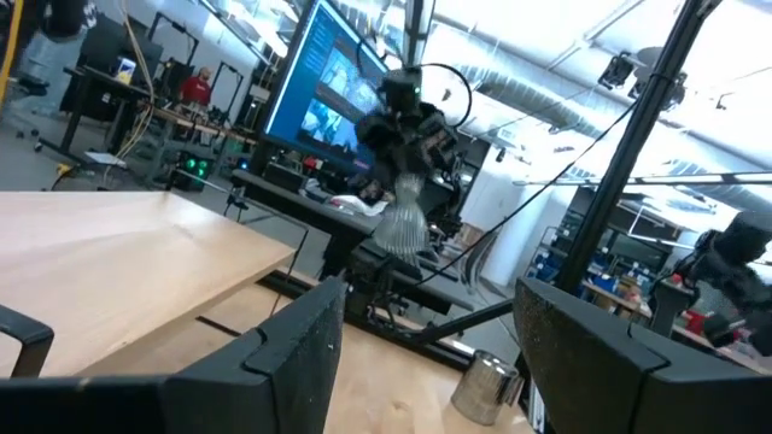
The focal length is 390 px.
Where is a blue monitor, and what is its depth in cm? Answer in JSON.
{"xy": [322, 95], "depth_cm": 119.6}
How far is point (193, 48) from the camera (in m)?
4.375
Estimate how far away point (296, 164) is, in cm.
120.0
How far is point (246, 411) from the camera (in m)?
0.052
